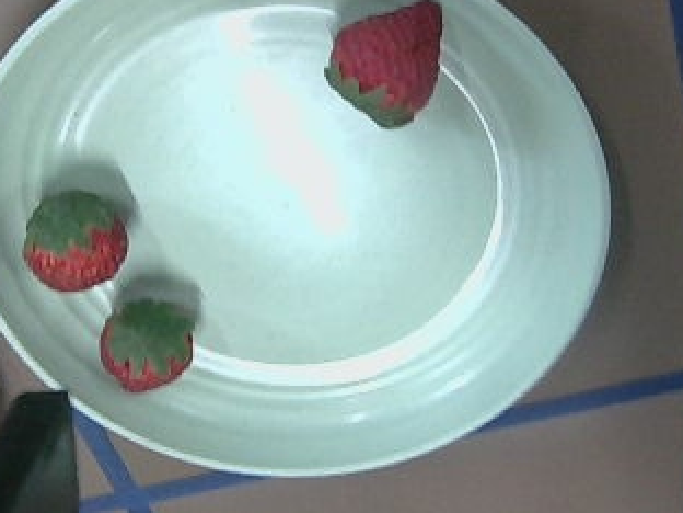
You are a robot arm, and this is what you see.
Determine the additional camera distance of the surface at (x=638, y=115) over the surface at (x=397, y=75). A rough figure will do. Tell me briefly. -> It's 5 cm farther away.
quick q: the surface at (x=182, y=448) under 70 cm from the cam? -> yes
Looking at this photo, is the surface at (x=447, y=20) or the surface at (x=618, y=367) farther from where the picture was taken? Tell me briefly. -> Looks like the surface at (x=618, y=367).
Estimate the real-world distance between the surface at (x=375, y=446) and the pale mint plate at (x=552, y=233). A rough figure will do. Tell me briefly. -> Approximately 10 cm.
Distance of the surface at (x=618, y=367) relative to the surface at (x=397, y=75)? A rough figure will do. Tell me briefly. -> Approximately 16 cm.
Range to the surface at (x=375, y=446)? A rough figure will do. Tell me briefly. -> Depth: 37 cm.
